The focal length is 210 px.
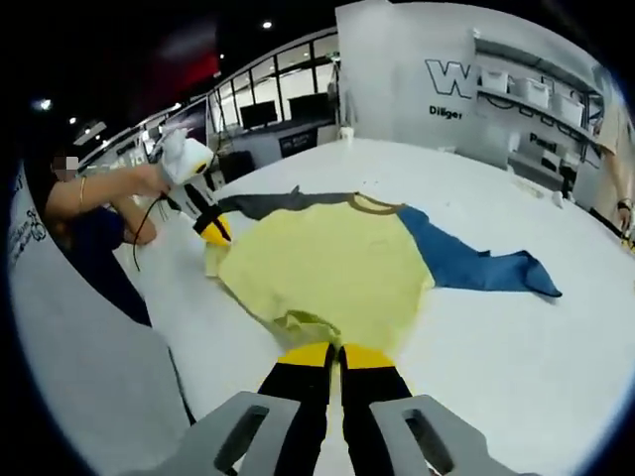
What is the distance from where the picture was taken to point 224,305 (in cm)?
27.9

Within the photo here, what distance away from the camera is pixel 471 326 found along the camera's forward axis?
0.207 m

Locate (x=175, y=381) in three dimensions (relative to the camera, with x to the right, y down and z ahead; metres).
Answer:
(-0.200, 0.174, 0.178)

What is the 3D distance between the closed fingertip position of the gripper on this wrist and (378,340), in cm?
11.3

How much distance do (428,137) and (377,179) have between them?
226.5 cm

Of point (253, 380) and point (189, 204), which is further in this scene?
point (189, 204)

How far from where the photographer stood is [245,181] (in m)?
0.705

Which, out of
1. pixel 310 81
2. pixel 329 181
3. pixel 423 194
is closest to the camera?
pixel 423 194

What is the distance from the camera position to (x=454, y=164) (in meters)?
0.688

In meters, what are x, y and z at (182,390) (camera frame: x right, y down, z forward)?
(-0.184, 0.179, 0.170)

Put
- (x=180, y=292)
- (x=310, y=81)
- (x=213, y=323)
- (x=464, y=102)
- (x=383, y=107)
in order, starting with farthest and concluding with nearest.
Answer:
(x=310, y=81)
(x=383, y=107)
(x=464, y=102)
(x=180, y=292)
(x=213, y=323)

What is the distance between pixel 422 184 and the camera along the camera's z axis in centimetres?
53.2

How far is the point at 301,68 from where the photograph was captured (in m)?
2.972

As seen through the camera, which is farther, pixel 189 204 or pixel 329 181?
pixel 329 181

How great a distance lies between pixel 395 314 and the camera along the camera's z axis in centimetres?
24.2

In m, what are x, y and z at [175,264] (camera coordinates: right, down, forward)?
(-0.334, 0.035, 0.371)

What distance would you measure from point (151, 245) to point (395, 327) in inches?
25.46

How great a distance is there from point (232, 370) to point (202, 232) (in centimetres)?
21.5

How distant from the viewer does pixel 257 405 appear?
53mm

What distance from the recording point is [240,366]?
0.671 ft

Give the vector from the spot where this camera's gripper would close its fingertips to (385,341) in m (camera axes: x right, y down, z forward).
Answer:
(0.054, 0.051, 0.089)

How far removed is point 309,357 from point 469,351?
210mm

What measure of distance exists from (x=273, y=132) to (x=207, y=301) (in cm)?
234.6

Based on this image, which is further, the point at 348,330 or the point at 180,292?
the point at 180,292

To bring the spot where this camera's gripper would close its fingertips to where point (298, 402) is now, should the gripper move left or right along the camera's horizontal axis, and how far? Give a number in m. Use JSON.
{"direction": "left", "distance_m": 0.021}

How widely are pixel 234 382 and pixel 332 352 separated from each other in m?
0.168

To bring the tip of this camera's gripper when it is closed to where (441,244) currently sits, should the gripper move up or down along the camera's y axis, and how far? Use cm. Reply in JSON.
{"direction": "up", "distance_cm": 6.2}
